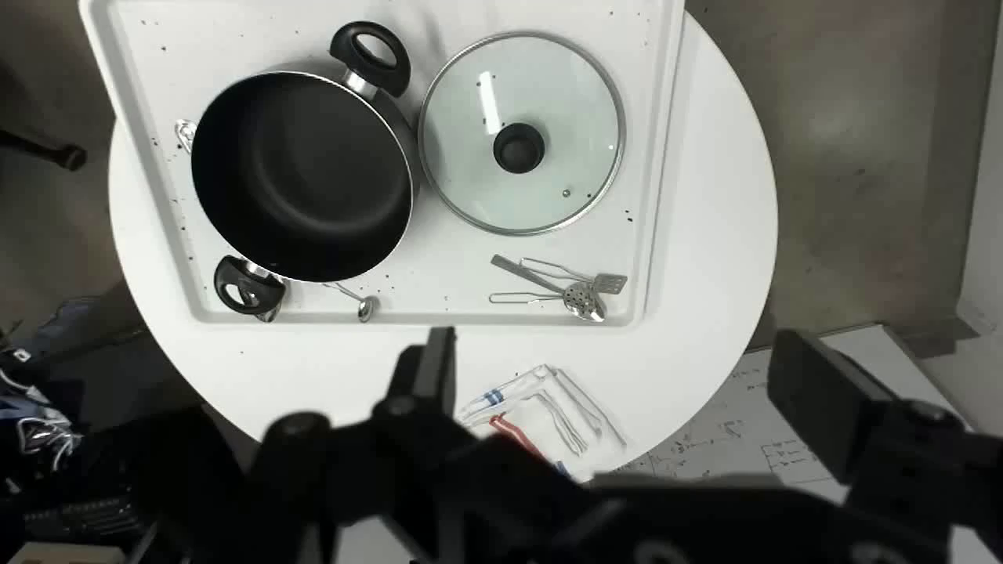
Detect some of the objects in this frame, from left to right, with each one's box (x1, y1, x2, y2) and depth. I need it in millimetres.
white plastic tray: [81, 0, 684, 327], 671 mm
black cooking pot: [177, 22, 421, 318], 738 mm
glass pot lid: [418, 33, 625, 235], 644 mm
folded white cloth: [458, 365, 627, 480], 907 mm
metal slotted spatula: [520, 258, 628, 295], 784 mm
whiteboard: [615, 325, 996, 564], 1436 mm

